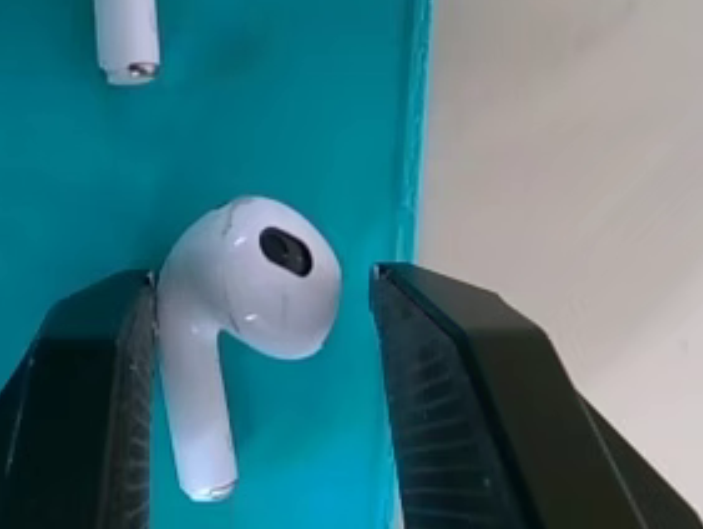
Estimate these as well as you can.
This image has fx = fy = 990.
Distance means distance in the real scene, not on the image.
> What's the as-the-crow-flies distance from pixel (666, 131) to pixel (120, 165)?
74 mm
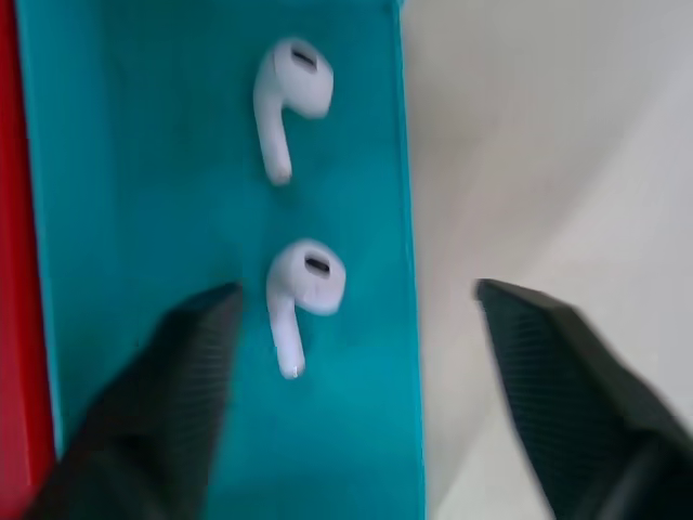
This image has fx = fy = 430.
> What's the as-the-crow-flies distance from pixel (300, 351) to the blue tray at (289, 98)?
77 mm
